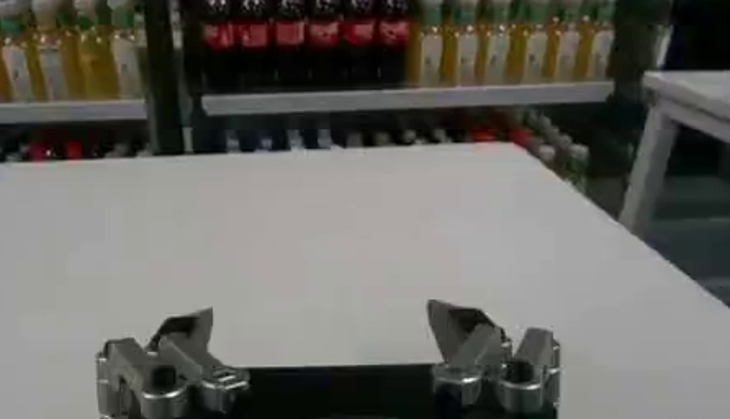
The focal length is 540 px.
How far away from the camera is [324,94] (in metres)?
1.114

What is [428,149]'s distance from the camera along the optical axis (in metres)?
0.682

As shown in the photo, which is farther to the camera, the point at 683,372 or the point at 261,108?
the point at 261,108

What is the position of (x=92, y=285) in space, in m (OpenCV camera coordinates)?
(-0.208, 0.058, 0.395)

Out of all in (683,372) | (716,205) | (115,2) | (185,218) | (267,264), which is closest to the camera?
(683,372)

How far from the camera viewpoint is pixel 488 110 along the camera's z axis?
1.389m

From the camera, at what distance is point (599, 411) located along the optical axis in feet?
1.052

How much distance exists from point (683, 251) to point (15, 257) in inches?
82.81

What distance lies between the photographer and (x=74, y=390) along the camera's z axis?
0.995 feet

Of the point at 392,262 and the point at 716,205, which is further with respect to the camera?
the point at 716,205

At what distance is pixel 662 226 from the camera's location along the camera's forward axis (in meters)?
2.157

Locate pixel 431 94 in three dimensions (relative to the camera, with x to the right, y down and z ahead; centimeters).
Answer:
(13.5, -24.1, 115.1)

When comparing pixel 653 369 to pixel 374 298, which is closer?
pixel 653 369

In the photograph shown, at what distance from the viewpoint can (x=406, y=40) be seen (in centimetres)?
114.0

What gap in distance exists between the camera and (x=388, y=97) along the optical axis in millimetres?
1141

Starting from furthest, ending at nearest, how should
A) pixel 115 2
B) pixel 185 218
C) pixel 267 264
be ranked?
pixel 115 2, pixel 185 218, pixel 267 264

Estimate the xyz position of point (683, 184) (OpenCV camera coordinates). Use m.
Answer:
(1.327, -0.107, 2.402)

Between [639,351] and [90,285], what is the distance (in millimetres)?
389

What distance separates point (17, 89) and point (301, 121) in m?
0.626

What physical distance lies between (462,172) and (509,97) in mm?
632

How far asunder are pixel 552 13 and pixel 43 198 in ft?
3.414

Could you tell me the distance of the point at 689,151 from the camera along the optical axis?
2.342m

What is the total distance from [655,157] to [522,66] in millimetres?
316
